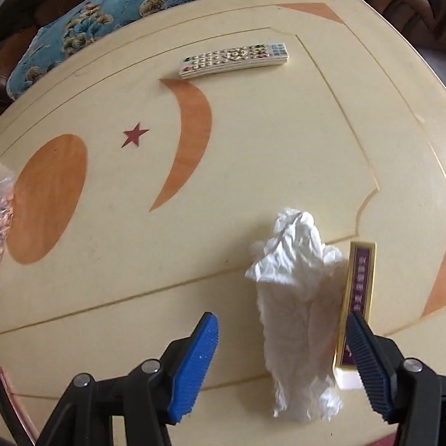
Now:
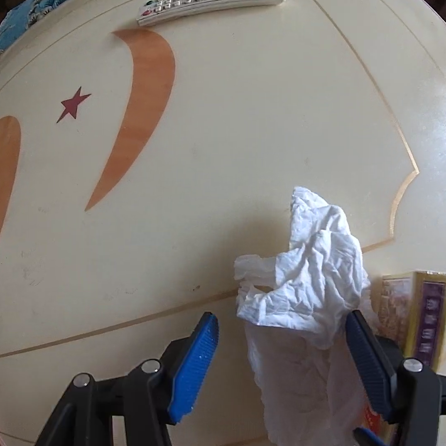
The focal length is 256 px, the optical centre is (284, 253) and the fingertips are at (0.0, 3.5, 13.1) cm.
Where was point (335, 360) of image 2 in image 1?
[314, 311]
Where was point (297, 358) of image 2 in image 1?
[289, 311]
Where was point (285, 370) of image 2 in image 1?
[280, 321]
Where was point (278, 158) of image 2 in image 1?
[281, 182]
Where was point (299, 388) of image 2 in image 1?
[290, 335]
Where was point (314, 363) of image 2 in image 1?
[301, 315]
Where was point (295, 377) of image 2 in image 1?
[287, 327]
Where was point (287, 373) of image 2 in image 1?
[281, 323]
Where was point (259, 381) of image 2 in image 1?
[263, 320]
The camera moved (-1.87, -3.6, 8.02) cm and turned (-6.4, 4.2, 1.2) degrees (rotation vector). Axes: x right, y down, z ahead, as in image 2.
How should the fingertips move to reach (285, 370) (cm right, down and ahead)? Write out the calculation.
In image 1: (280, 321)
Lens distortion: too large to triangulate
Depth ≈ 12.6 cm
Right of the camera ≈ 0.0 cm
Down from the camera ≈ 6.2 cm
From the fingertips = (right, down, depth) − fingertips = (0.0, 6.2, 12.6) − (0.0, 3.5, 13.1) = (0.0, 2.7, -0.5) cm
Would closing now pinch that exact spot? no
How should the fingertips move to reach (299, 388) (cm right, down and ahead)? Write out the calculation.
In image 1: (290, 335)
Lens distortion: too large to triangulate
Depth ≈ 12.5 cm
Right of the camera ≈ 0.8 cm
Down from the camera ≈ 7.3 cm
From the fingertips = (right, down, depth) − fingertips = (0.8, 7.3, 12.5) − (0.0, 3.5, 13.1) = (0.8, 3.8, -0.6) cm
Would closing now pinch that exact spot? no
